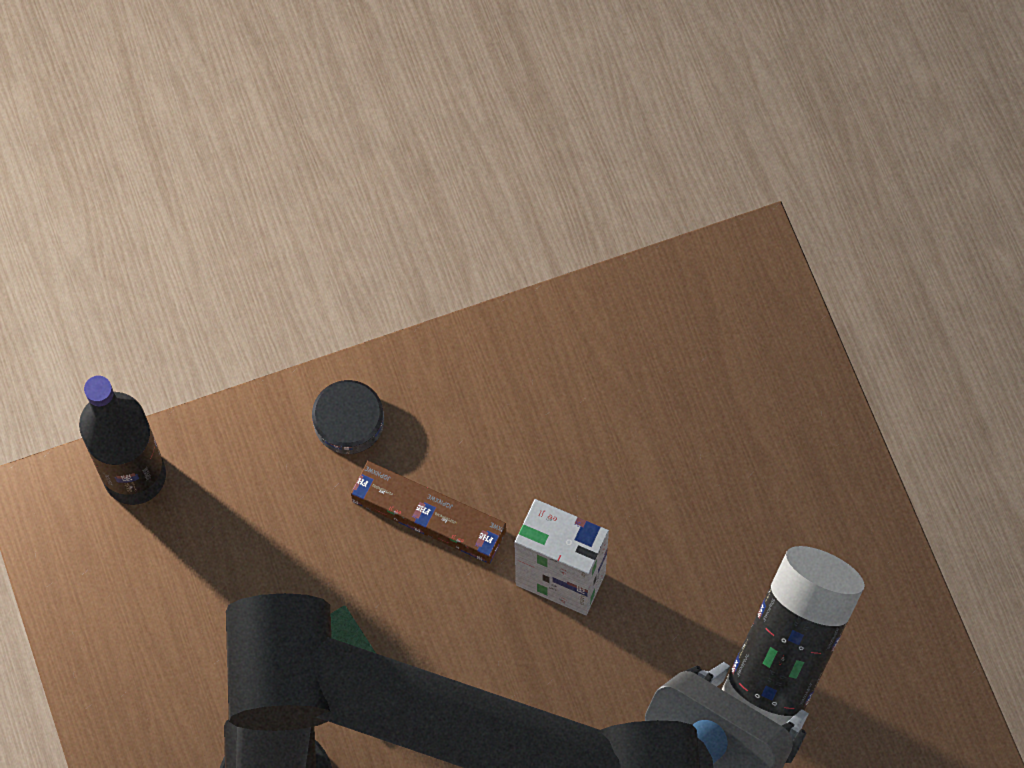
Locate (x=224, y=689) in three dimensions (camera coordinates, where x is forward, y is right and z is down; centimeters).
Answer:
(331.5, -33.5, 35.6)

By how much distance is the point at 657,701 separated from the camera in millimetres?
2889

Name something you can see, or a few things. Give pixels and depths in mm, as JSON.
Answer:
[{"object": "box", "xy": [560, 557], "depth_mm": 3185}]

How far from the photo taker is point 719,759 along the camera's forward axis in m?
2.87

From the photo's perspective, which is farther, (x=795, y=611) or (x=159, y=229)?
(x=159, y=229)

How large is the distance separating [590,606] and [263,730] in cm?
59.9

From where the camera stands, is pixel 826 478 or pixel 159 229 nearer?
pixel 826 478

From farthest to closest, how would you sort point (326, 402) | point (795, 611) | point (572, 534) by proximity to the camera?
point (326, 402)
point (572, 534)
point (795, 611)

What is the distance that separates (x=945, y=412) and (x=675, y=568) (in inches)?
46.50

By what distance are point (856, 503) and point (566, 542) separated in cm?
40.2

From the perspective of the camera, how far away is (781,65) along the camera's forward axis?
4.63 metres

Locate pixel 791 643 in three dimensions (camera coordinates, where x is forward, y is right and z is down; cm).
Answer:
(293.8, 28.9, 26.8)

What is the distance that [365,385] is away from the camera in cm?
340.9

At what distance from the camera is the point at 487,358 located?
11.334 feet

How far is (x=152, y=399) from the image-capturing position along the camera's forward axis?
14.584 ft

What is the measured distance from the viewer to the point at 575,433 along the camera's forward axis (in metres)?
3.42

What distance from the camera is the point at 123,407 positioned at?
125.66 inches

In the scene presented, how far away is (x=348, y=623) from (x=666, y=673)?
37.5 centimetres
